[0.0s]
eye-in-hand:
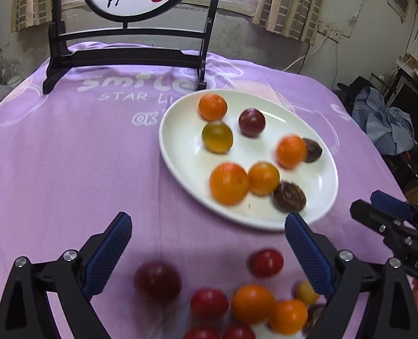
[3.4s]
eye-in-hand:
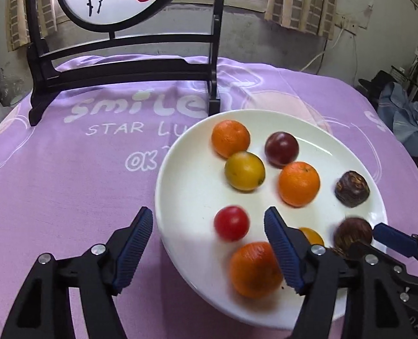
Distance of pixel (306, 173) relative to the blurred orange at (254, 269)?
10.7 centimetres.

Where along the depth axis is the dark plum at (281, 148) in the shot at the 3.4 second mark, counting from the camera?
20.6 centimetres.

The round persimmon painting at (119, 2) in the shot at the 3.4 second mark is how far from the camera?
19.3 centimetres.

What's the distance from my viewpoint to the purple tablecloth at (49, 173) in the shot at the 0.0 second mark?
18.6 centimetres.

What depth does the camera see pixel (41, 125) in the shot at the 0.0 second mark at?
22.7 centimetres.

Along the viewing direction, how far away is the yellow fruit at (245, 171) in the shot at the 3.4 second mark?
18.0 centimetres.

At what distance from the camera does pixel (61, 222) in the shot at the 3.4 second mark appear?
15.7 centimetres.

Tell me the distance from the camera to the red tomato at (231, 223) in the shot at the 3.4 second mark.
14.7 centimetres.

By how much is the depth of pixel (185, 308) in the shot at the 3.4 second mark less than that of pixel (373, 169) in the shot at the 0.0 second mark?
19.1 centimetres.

